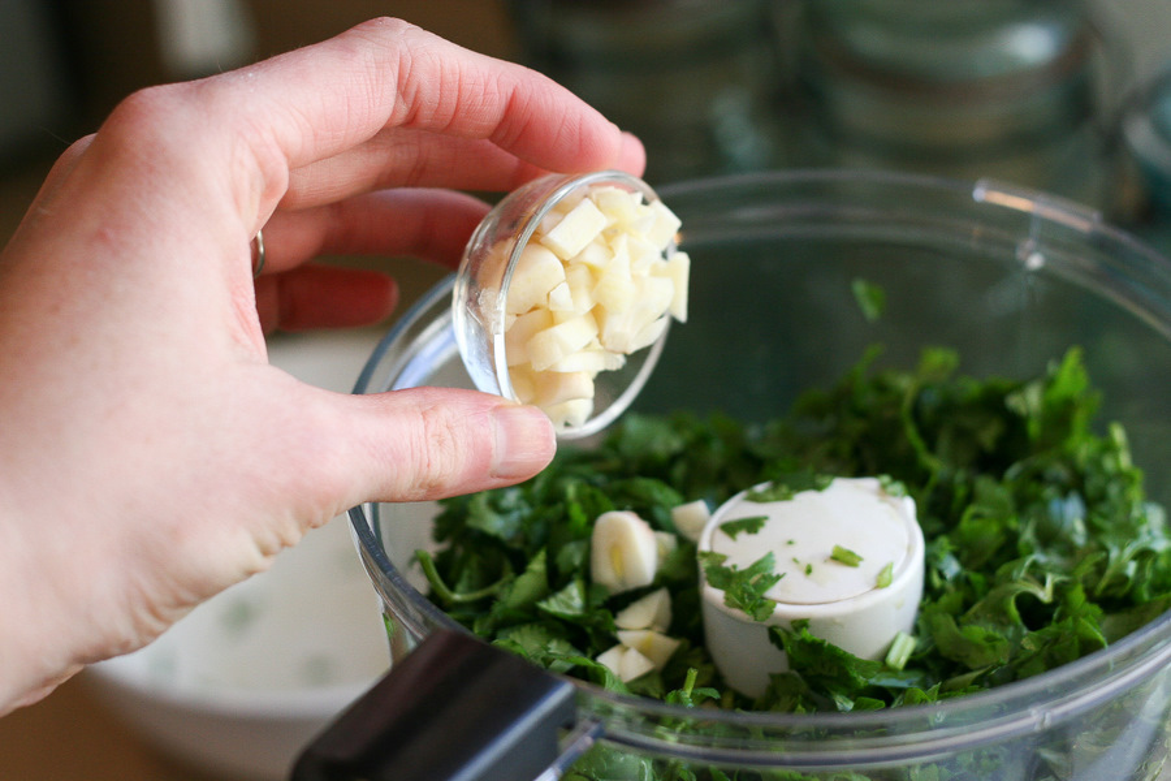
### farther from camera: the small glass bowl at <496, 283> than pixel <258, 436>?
Yes

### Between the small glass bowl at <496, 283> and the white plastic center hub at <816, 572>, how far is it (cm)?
9.4 cm

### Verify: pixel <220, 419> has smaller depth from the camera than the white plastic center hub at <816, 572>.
Yes

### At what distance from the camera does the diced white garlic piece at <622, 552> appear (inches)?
15.7 in

